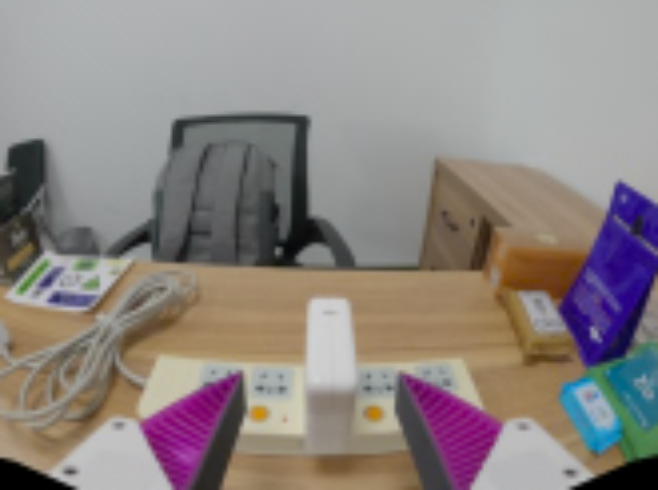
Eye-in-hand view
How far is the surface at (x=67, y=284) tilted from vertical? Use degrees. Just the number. 89
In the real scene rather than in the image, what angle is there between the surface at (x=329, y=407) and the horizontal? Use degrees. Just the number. 87
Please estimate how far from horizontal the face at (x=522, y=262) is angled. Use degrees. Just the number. 83
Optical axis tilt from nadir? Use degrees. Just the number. 62
